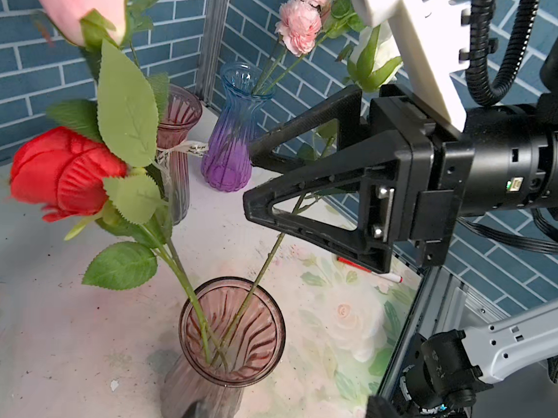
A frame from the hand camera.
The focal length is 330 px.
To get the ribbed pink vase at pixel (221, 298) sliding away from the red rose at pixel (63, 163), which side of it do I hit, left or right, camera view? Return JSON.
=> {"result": "left"}
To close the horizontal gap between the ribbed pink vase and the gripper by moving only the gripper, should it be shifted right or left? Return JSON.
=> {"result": "left"}
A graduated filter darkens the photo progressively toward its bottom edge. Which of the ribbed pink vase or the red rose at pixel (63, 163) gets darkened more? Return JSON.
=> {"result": "the ribbed pink vase"}
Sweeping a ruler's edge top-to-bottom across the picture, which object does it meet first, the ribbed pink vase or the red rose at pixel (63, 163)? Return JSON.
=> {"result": "the red rose"}
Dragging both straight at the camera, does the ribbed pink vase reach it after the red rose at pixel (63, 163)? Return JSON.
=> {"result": "yes"}
